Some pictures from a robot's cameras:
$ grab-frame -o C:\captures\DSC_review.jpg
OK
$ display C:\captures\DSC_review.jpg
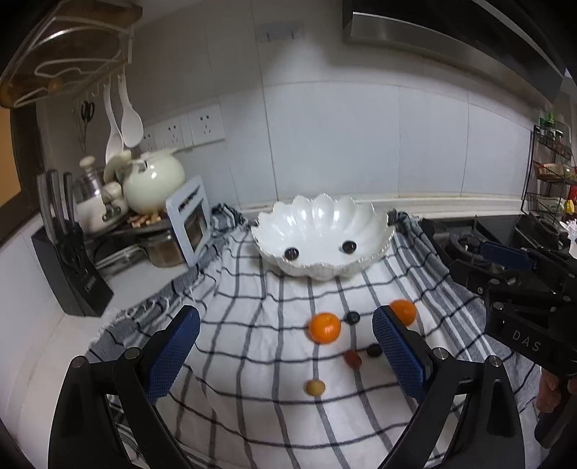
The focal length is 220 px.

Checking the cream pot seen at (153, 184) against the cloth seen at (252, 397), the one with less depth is the cloth.
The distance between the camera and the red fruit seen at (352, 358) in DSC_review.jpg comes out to 0.249 m.
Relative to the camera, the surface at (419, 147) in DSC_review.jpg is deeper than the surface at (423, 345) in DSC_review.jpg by 0.410 m.
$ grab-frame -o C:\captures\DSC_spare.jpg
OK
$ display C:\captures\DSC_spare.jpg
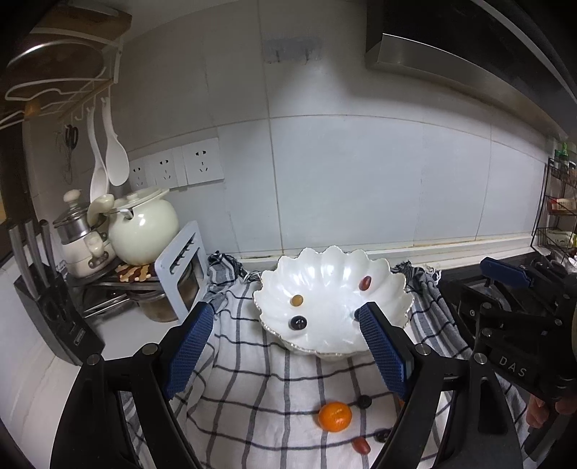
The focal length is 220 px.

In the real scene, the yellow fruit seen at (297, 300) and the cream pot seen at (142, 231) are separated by 0.322 m, point to point.
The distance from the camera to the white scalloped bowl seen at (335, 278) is 0.483 m.
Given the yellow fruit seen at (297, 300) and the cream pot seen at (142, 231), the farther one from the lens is the yellow fruit.
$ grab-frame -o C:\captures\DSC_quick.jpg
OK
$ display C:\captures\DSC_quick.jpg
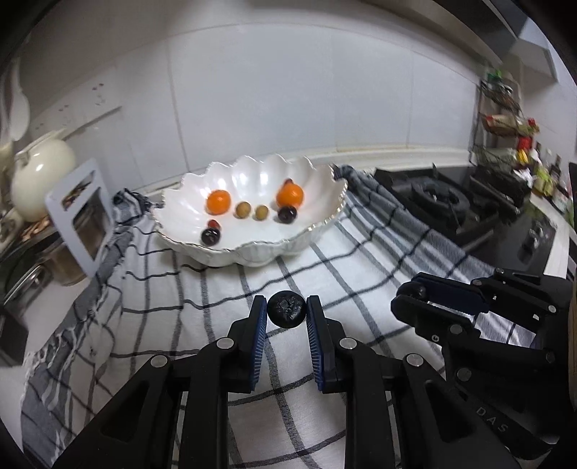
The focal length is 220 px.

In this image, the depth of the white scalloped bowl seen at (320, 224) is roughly 0.227 m.
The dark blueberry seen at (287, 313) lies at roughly 0.117 m from the camera.
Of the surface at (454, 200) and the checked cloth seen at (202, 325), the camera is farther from the surface at (454, 200).
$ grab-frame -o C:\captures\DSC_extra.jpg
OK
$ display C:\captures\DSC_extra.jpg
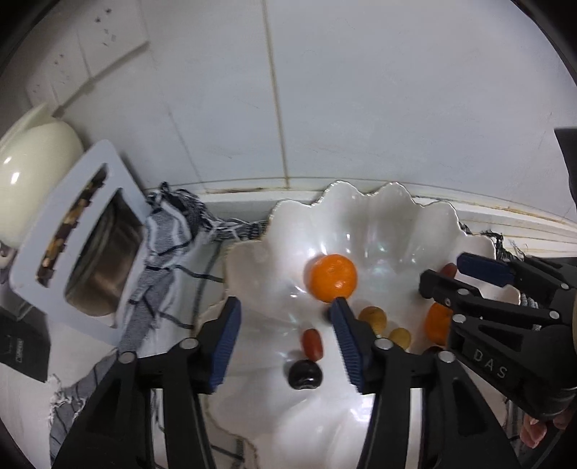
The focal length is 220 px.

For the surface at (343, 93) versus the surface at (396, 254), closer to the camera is the surface at (343, 93).
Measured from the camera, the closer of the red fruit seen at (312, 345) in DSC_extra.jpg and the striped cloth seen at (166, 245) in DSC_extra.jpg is the red fruit.
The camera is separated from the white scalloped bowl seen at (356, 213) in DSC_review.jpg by 0.512 m.
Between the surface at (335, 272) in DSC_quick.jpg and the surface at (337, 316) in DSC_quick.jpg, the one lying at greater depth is the surface at (335, 272) in DSC_quick.jpg.
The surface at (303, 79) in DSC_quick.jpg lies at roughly 0.363 m from the camera.
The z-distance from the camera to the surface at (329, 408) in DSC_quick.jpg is 0.146 m.
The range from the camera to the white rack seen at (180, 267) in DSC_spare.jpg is 0.375 m.
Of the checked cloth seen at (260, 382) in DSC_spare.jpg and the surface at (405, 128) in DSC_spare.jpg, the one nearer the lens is the checked cloth seen at (260, 382) in DSC_spare.jpg.
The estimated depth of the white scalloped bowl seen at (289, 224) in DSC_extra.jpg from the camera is 0.201 m.
